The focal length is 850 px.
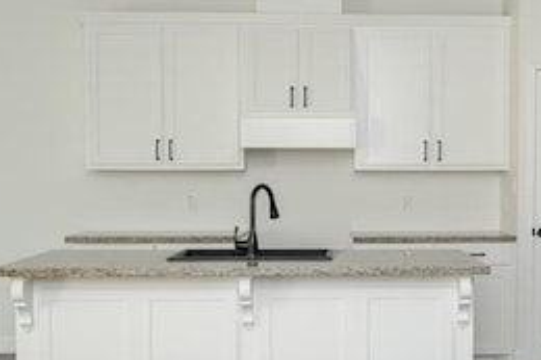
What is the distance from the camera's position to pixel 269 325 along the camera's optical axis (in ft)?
13.3

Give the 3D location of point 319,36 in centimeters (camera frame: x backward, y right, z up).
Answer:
(-595, 35, 100)

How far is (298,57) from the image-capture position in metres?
5.96

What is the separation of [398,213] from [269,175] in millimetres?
1000

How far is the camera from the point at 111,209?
21.1 ft

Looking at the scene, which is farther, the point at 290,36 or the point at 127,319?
the point at 290,36

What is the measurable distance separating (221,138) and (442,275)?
2.52 metres

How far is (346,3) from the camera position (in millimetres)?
6322

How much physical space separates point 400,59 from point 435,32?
31 cm

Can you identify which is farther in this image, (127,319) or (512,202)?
(512,202)

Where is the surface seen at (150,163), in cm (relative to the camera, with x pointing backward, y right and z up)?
(-605, -81, 11)

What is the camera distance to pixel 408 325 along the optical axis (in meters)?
4.00

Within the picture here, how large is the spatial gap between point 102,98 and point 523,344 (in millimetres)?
3334

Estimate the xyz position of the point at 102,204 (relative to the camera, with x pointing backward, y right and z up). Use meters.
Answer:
(-6.44, -1.21, -0.18)

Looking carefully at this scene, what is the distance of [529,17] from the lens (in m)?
5.58

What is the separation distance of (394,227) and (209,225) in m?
1.37

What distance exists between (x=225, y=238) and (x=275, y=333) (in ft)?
6.58

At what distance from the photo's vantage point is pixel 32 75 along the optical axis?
6452mm

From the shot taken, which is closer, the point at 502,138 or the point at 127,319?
the point at 127,319

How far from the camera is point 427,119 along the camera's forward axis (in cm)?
595

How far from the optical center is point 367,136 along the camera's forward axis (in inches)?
236
